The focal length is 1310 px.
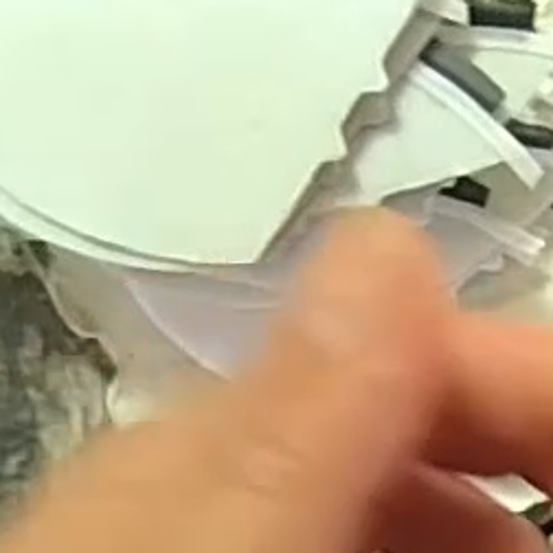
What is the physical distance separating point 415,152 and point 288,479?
10.9cm

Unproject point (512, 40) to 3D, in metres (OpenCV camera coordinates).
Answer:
(0.044, -0.044, 0.240)

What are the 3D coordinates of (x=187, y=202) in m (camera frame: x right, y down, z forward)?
(-0.015, -0.013, 0.225)

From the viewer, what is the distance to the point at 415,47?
0.23 metres

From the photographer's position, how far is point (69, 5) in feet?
0.75

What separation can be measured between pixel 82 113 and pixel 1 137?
1.6 cm

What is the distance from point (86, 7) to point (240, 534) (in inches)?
4.67

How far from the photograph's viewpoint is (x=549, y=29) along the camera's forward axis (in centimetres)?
29.8

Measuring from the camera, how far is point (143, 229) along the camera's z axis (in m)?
0.23

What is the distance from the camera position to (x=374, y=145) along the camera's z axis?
235 mm

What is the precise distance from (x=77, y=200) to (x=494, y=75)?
0.259 ft

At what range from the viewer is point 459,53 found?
23.7 cm

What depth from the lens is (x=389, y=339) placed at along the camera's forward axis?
142 millimetres

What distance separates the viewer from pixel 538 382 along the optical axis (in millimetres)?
172

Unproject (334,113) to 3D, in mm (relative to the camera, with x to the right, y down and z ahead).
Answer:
(10, -28, 224)

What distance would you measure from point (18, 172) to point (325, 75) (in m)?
0.06

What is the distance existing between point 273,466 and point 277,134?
3.77 inches

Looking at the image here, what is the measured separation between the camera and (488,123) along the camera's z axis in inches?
9.32
